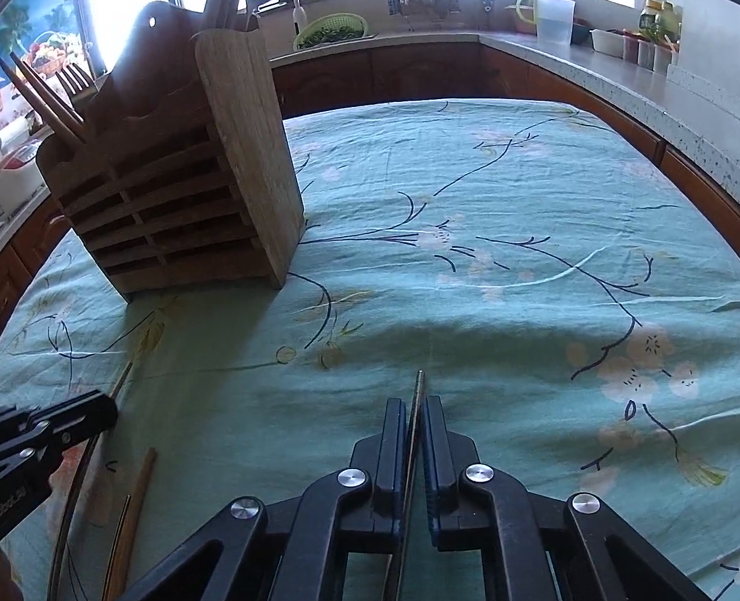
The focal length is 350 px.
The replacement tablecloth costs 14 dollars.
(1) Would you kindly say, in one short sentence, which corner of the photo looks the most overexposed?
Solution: The upper left corner looks the most overexposed.
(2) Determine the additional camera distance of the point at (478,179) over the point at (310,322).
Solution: About 6.2 cm
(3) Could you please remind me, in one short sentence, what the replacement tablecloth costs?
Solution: The replacement tablecloth costs 14 dollars.
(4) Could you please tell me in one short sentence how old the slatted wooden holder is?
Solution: I'm sorry, but the holder's age can't be told from the photo.
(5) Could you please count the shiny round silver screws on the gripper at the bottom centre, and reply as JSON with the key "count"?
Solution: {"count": 4}
